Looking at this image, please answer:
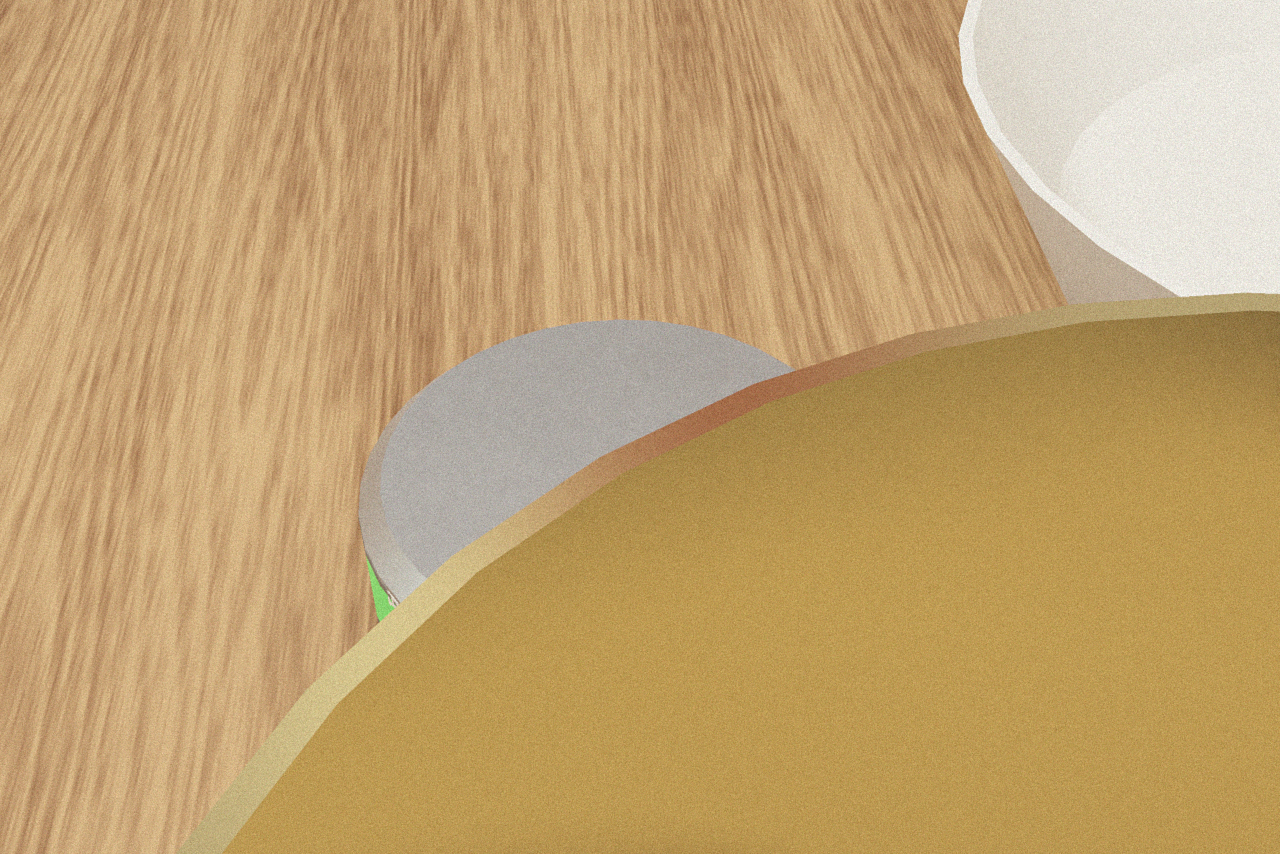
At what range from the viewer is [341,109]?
421 millimetres

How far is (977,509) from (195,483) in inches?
7.38

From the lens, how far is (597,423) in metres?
0.271

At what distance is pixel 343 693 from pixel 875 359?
2.40 inches

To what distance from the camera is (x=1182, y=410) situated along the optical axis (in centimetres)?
16.7

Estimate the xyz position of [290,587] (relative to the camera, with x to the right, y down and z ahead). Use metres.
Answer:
(-0.063, 0.029, 0.291)

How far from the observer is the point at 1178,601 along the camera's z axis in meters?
0.185

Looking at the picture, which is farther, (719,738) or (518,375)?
(518,375)

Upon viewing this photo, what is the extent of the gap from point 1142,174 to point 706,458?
26.7cm

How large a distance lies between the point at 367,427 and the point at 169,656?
66 mm

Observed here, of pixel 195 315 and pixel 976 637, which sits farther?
pixel 195 315

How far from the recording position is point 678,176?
393mm

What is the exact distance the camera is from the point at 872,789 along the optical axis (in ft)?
0.648

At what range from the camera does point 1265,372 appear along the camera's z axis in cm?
16.4

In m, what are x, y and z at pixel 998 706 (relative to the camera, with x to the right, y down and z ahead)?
(0.043, 0.034, 0.194)

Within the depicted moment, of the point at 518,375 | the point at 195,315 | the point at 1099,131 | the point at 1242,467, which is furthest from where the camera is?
the point at 1099,131

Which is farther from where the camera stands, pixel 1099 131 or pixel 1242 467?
pixel 1099 131

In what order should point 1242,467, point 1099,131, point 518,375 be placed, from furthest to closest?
point 1099,131 → point 518,375 → point 1242,467

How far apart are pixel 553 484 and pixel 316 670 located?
56mm

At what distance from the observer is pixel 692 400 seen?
0.275m

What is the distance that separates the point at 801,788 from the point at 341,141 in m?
0.265

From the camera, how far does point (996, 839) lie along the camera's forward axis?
0.695 feet

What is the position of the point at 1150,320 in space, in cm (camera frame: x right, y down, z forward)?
(5.1, -1.1, 15.9)
